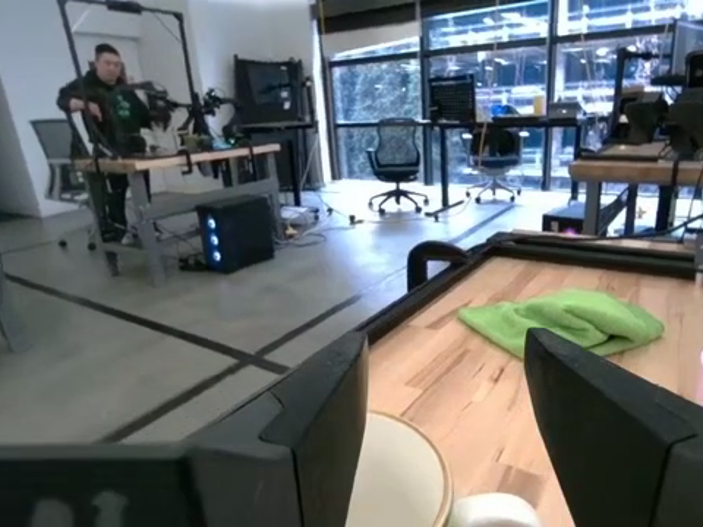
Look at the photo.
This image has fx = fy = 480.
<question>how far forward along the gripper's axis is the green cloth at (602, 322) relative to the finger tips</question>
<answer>328 millimetres</answer>
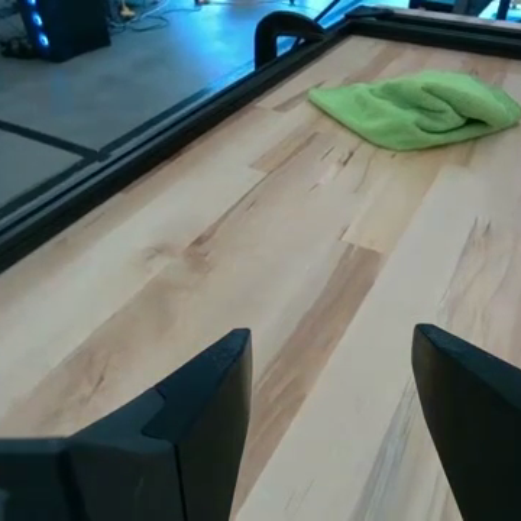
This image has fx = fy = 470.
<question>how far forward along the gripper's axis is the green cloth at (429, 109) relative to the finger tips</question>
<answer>360 millimetres</answer>
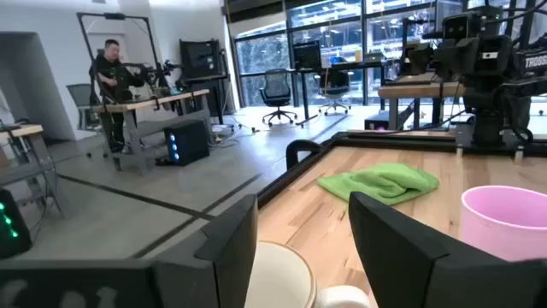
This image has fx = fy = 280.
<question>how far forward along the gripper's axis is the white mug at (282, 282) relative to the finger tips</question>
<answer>47 millimetres</answer>
